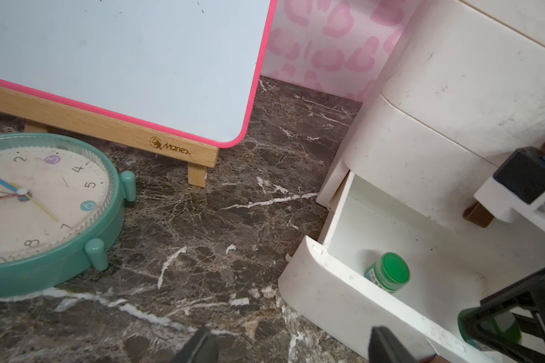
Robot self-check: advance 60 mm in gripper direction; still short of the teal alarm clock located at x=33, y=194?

yes

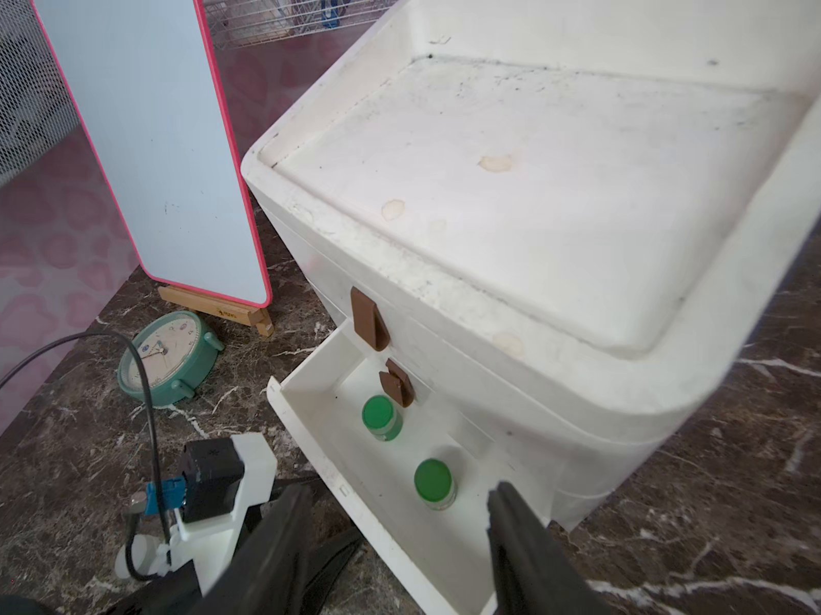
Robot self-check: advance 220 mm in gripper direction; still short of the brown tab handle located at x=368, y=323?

no

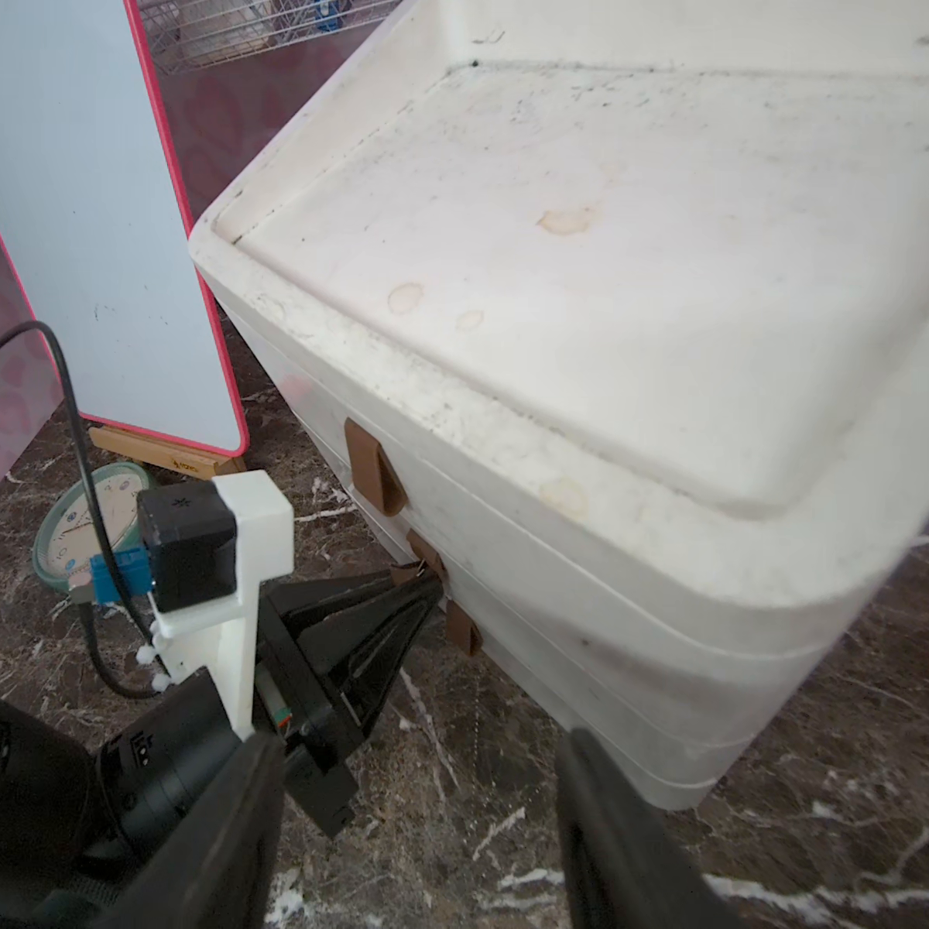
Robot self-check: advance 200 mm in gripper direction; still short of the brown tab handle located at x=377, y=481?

no

